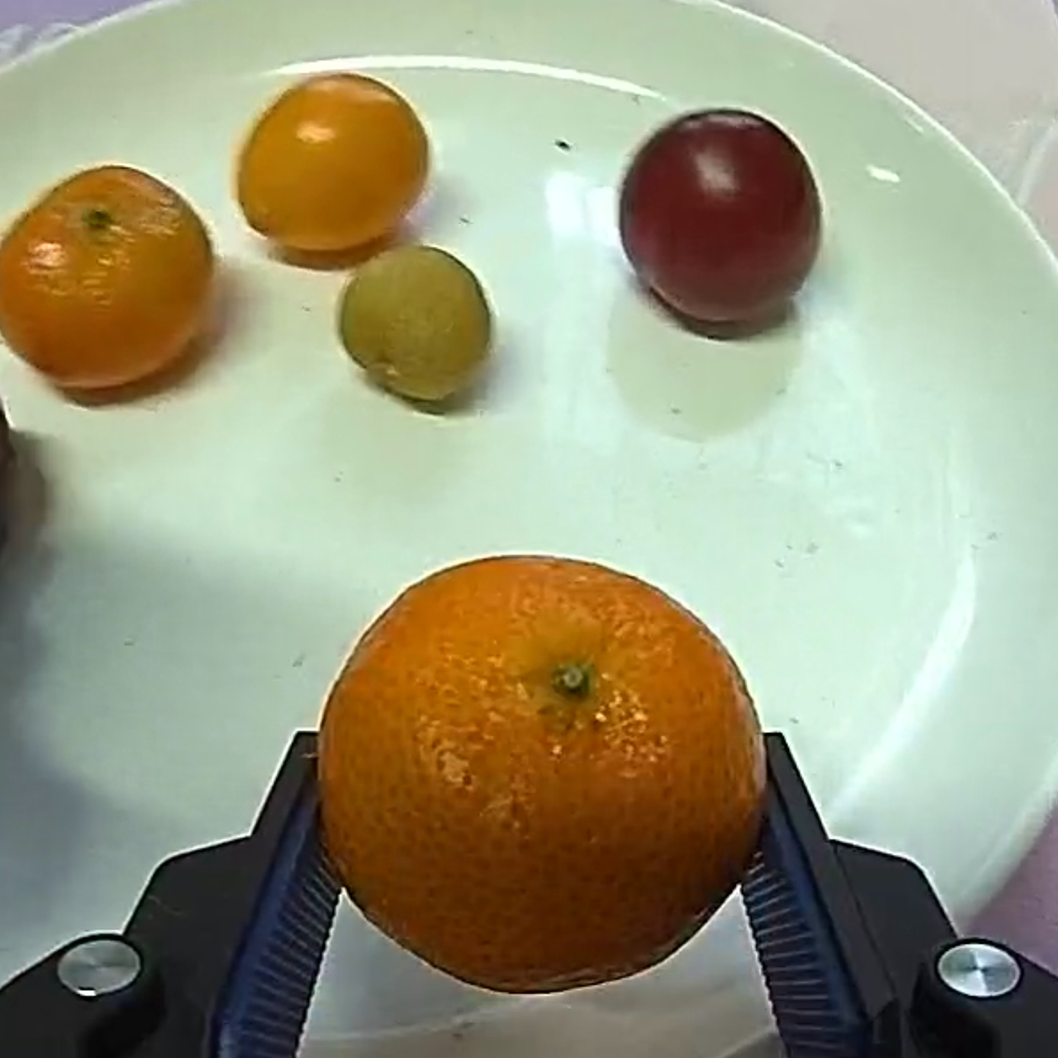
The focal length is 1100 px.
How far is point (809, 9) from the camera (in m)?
0.272
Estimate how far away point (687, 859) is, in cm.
9.3
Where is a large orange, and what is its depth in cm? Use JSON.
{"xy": [543, 772], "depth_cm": 9.1}
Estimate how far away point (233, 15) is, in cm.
24.1
